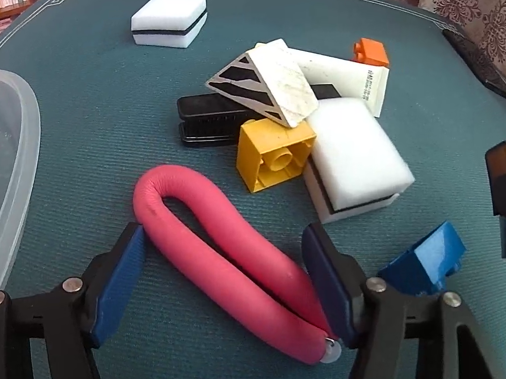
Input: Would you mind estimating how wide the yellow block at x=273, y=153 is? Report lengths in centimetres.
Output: Maybe 3.6 centimetres.
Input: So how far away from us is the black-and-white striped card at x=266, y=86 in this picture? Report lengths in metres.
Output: About 0.123 metres from the camera.
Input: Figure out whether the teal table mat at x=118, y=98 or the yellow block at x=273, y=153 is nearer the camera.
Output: The closer one is the yellow block.
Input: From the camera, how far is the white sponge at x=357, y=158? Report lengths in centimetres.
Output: About 12.3 centimetres from the camera.
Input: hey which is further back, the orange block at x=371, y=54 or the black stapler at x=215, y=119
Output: The orange block, I'd say.
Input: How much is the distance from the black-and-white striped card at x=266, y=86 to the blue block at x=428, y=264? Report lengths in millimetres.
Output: Just about 105 millimetres.
